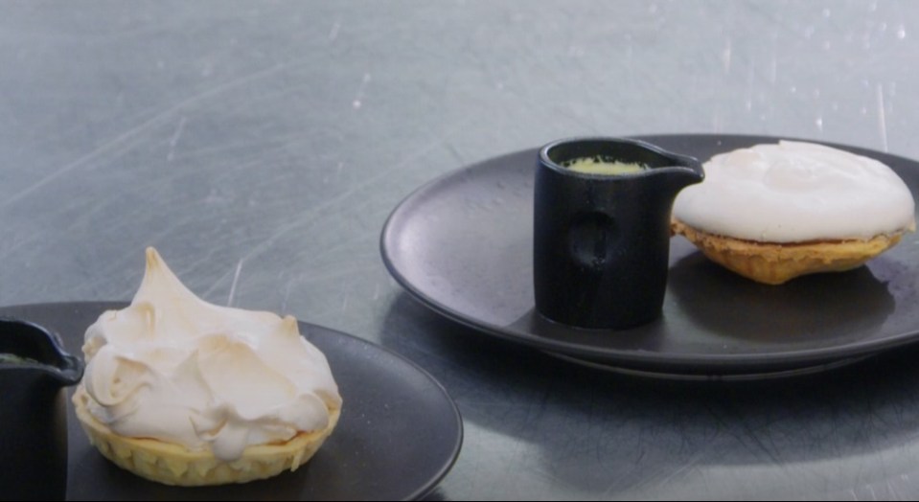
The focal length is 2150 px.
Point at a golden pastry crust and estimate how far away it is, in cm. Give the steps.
Position in the image: (197, 462)
Edge pixels: (90, 443), (307, 460)
Size in the image = √((307 − 90)² + (460 − 443)²) = 218 px
Real size ≈ 7.5 cm
Depth = focal length × real size / size in the image = 2150 × 7.5 / 218 = 74.0 cm
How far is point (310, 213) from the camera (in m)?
1.07
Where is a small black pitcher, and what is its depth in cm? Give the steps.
Position in the image: (606, 232)
Edge pixels: (585, 326), (625, 140)
Size in the image = √((625 − 585)² + (326 − 140)²) = 190 px
Real size ≈ 7.6 cm
Depth = focal length × real size / size in the image = 2150 × 7.6 / 190 = 86.0 cm
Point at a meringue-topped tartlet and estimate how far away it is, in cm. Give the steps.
Position in the image: (201, 388)
Edge pixels: (86, 361), (337, 419)
Size in the image = √((337 − 86)² + (419 − 361)²) = 258 px
Real size ≈ 9.0 cm
Depth = focal length × real size / size in the image = 2150 × 9.0 / 258 = 75.0 cm
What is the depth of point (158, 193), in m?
1.11
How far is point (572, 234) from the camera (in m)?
0.86
